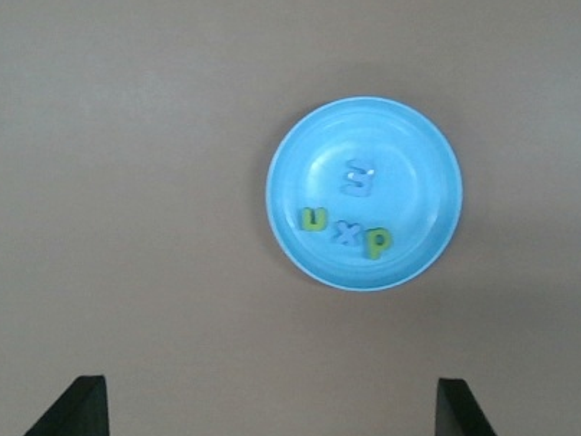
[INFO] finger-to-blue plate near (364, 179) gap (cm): 44.0
